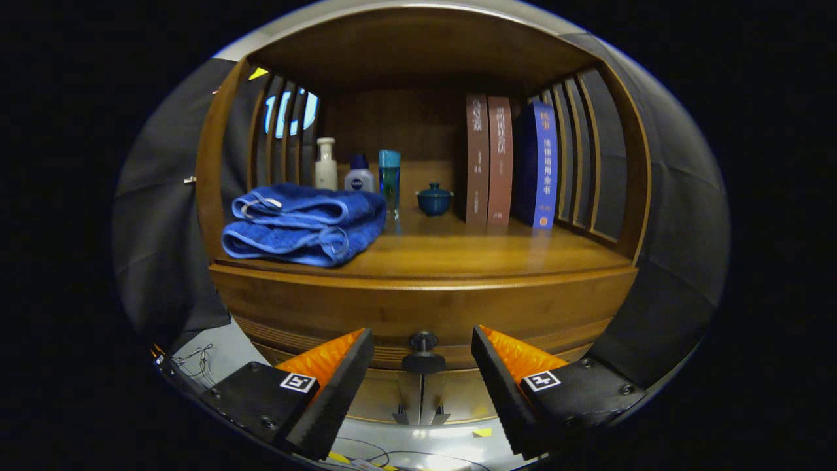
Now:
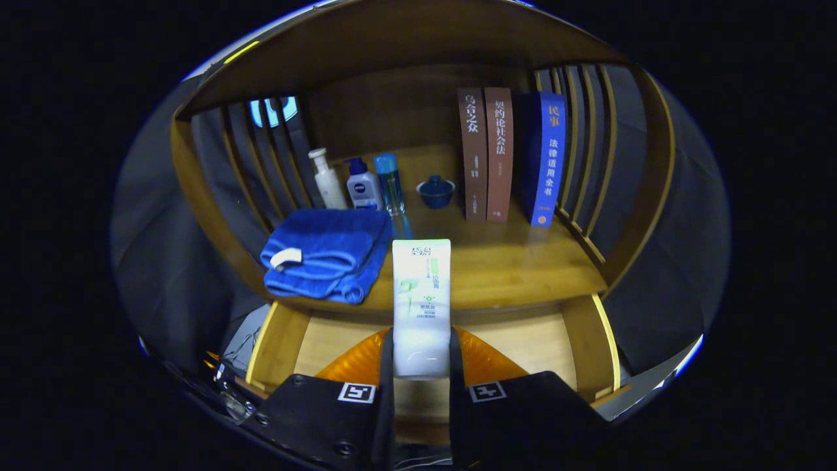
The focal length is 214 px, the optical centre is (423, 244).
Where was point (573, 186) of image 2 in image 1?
[567, 191]
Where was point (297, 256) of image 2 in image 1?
[275, 205]
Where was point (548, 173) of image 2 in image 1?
[545, 171]
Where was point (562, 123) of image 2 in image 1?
[552, 128]
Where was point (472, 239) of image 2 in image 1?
[476, 232]
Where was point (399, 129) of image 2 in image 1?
[404, 143]
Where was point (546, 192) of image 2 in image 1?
[546, 191]
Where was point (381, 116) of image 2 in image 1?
[390, 129]
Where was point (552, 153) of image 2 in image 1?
[547, 152]
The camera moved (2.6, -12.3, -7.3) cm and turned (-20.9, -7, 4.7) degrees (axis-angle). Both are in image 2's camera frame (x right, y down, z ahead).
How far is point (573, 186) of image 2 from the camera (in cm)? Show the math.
Same point in image 1: (567, 191)
Lens distortion: too large to triangulate
Estimated depth ≈ 30.0 cm
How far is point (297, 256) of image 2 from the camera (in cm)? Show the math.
Same point in image 1: (275, 205)
Lens distortion: too large to triangulate
Estimated depth ≈ 24.9 cm
